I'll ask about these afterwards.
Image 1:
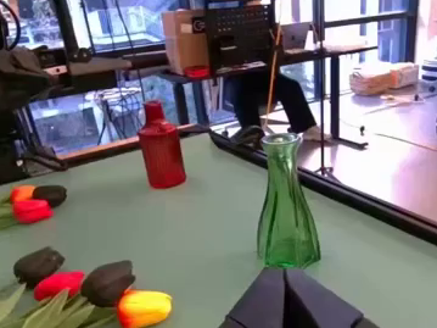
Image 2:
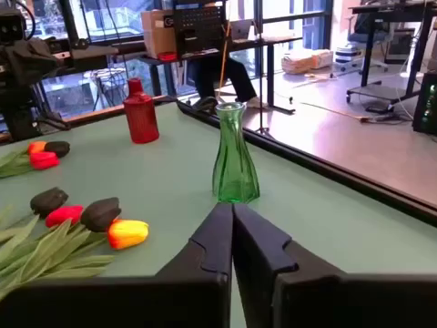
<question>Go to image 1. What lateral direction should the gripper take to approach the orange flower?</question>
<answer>left</answer>
